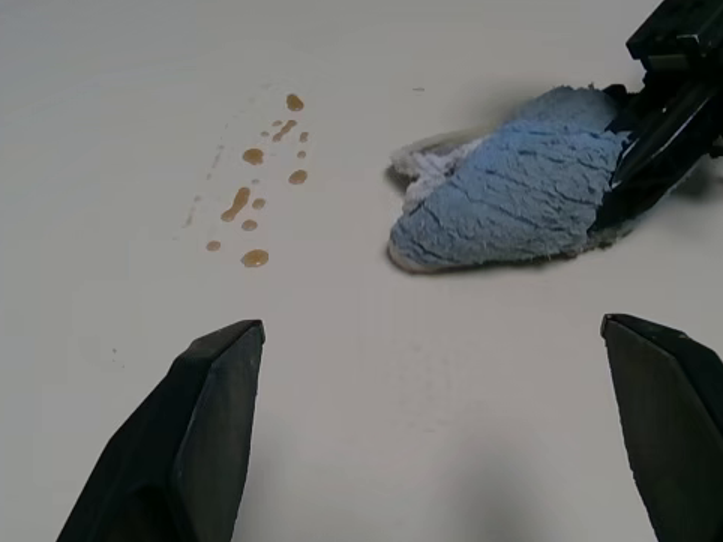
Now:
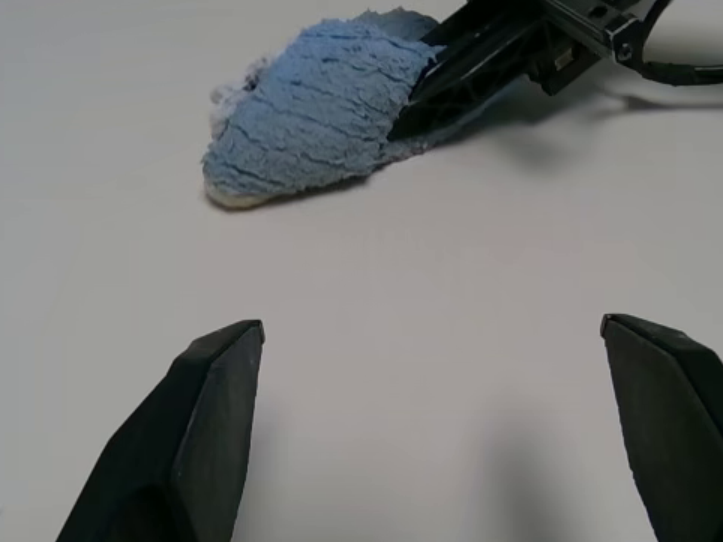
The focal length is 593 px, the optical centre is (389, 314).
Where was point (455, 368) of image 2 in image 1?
[395, 446]
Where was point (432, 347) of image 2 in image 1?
[371, 426]
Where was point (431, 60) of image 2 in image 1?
moved
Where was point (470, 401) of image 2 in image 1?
[413, 479]
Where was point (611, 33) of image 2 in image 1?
moved
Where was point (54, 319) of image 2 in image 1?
out of view
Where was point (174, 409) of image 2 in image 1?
on the gripper
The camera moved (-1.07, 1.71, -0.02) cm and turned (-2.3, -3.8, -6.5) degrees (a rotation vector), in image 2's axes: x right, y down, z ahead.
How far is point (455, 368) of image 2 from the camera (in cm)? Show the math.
In image 1: (395, 446)
Lens distortion: small
Corrected for the turn = (395, 446) rotated by (2.3, 3.8, 6.5) degrees = (421, 424)
Shift in y = 424 − 368 = 56 px
Pixels from centre = 424 − 314 = 110 px
Depth = (focal length × move down − pixels from centre × move ahead) ÷ shift = (593 × 1.71 − 110 × (-0.02)) ÷ 56 = (1014.03 − (-2.2)) ÷ 56 = 1016.23 ÷ 56 = 18.1 cm
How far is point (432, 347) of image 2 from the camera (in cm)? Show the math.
In image 1: (371, 426)
Lens distortion: small
Corrected for the turn = (371, 426) rotated by (2.3, 3.8, 6.5) degrees = (399, 401)
Shift in y = 401 − 347 = 54 px
Pixels from centre = 401 − 314 = 87 px
Depth = (focal length × move down − pixels from centre × move ahead) ÷ shift = (593 × 1.71 − 87 × (-0.02)) ÷ 54 = (1014.03 − (-1.74)) ÷ 54 = 1015.77 ÷ 54 = 18.8 cm
